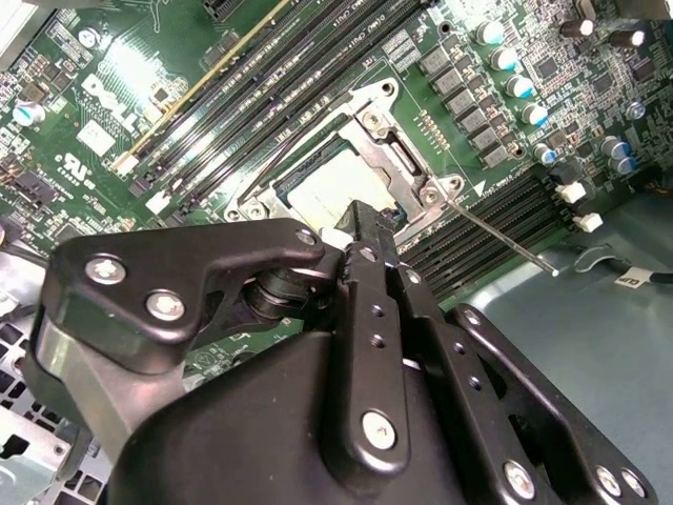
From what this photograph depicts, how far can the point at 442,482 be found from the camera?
67 mm

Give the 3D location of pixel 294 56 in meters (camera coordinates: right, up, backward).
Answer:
(-0.017, 0.080, -0.170)

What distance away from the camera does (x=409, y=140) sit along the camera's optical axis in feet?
0.623

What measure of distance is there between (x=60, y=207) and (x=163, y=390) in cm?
17.8

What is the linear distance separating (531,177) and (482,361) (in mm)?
123

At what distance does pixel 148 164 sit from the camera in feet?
0.633

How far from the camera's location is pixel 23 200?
0.201 m

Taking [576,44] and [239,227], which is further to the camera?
[576,44]

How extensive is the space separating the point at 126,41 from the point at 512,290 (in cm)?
21.7

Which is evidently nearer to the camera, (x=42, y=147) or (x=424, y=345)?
(x=424, y=345)

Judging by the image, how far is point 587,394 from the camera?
0.159 metres

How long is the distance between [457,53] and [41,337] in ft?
0.567

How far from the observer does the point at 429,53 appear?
17.1 cm

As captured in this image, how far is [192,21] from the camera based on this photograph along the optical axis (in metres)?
0.165

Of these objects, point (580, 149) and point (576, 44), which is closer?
point (576, 44)

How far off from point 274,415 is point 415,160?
0.147 meters

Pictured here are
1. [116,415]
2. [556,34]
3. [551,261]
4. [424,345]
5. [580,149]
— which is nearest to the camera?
[116,415]

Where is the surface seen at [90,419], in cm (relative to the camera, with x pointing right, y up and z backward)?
(-4.0, -2.8, -6.7)

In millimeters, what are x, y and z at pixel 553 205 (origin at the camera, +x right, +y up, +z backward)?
(108, 22, -204)

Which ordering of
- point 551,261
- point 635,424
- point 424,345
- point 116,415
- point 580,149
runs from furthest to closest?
point 551,261 → point 580,149 → point 635,424 → point 424,345 → point 116,415

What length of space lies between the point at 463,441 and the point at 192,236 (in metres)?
0.068

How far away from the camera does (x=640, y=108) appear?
184mm

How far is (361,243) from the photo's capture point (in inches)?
5.26
